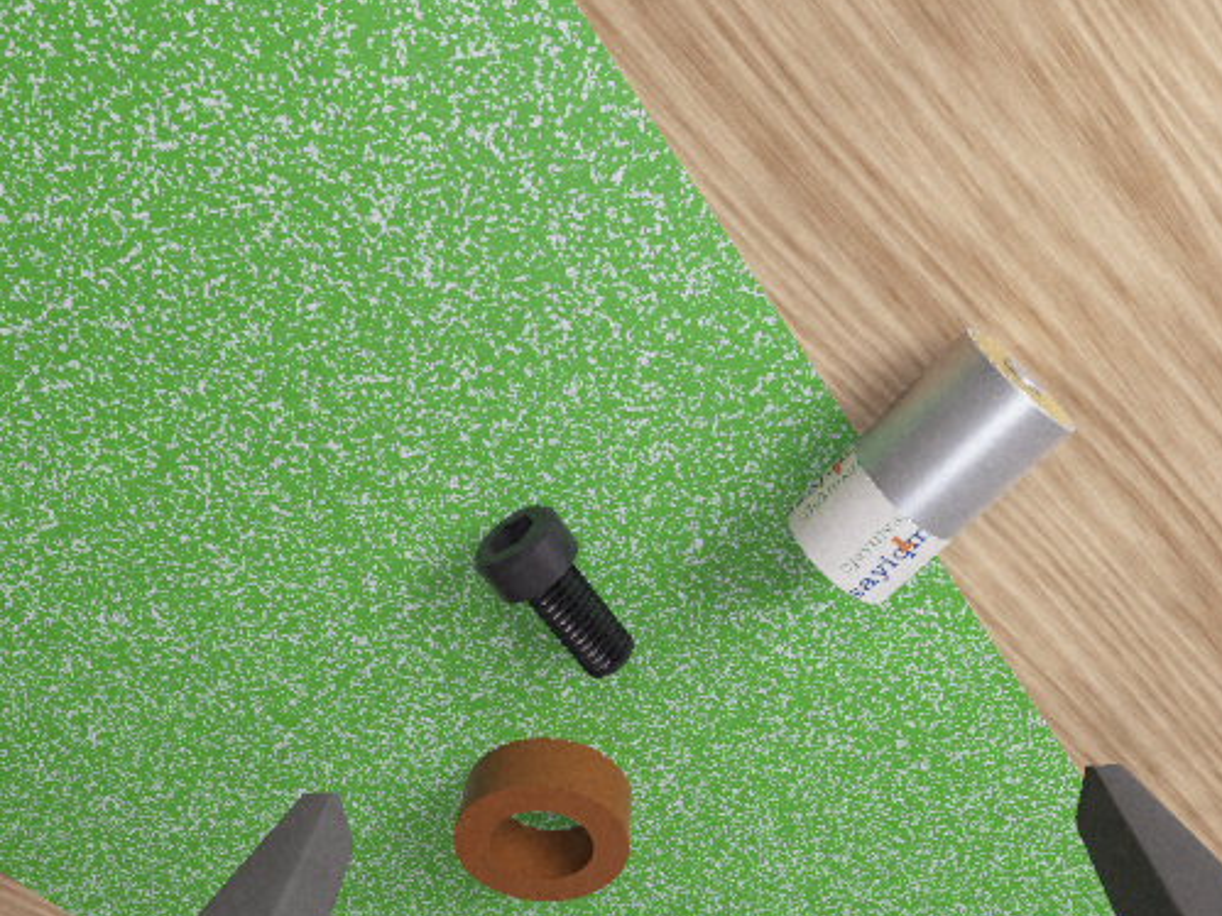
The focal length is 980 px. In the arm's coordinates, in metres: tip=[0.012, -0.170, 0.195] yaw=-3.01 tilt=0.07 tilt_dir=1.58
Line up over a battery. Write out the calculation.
Battery: pixel (926, 469)
Where the gripper would land: (700, 410)
Gap right in the picture ≈ 0.049 m
Gap up in the picture ≈ 0.000 m
Picture right, in the arm's axes = (cos(yaw), sin(yaw)) = (cos(-3.01), sin(-3.01)) = (-0.991, -0.131)
Picture up, in the arm's axes = (-sin(yaw), cos(yaw)) = (0.131, -0.991)
Move = gap right · picture right + gap up · picture up = 0.049 · (-0.991, -0.131) + 0.000 · (0.131, -0.991) = (-0.049, -0.006) m
New position = tip + move = (0.012, -0.170) + (-0.049, -0.006) = (-0.037, -0.176) m
Length of the move = √((-0.049)² + (-0.006)²) = 0.049 m
Lined up before the move (within 0.02 m)? 0.049 ≥ 0.02, so no
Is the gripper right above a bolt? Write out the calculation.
Bolt: pixel (554, 586)
Where the gripper would land: (700, 410)
Gap right in the picture ≈ -0.038 m
Gap up in the picture ≈ -0.038 m
Picture right, in the arm's axes = (cos(yaw), sin(yaw)) = (cos(-3.01), sin(-3.01)) = (-0.991, -0.131)
Picture up, in the arm's axes = (-sin(yaw), cos(yaw)) = (0.131, -0.991)
Move = gap right · picture right + gap up · picture up = -0.038 · (-0.991, -0.131) + (-0.038) · (0.131, -0.991) = (0.033, 0.043) m
New position = tip + move = (0.012, -0.170) + (0.033, 0.043) = (0.045, -0.127) m
Length of the move = √(0.033² + 0.043²) = 0.054 m
Lined up (within 0.02 m)? 0.054 ≥ 0.02, so no
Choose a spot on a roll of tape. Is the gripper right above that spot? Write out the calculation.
Roll of tape: pixel (537, 851)
Where the gripper would land: (700, 410)
Gap right in the picture ≈ -0.059 m
Gap up in the picture ≈ -0.153 m
Picture right, in the arm's axes = (cos(yaw), sin(yaw)) = (cos(-3.01), sin(-3.01)) = (-0.991, -0.131)
Picture up, in the arm's axes = (-sin(yaw), cos(yaw)) = (0.131, -0.991)
Move = gap right · picture right + gap up · picture up = -0.059 · (-0.991, -0.131) + (-0.153) · (0.131, -0.991) = (0.038, 0.159) m
New position = tip + move = (0.012, -0.170) + (0.038, 0.159) = (0.050, -0.011) m
Length of the move = √(0.038² + 0.159²) = 0.163 m
Lined up (within 0.02 m)? 0.163 ≥ 0.02, so no
